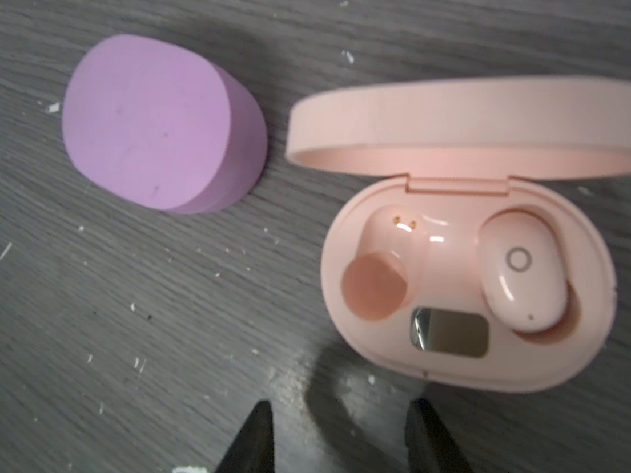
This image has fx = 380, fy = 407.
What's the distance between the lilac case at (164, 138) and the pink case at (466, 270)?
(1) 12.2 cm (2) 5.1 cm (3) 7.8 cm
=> 3
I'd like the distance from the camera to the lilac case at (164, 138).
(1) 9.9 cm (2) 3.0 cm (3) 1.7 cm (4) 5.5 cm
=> 1
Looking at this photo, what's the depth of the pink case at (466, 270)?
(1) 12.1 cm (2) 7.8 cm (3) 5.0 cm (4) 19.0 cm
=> 2
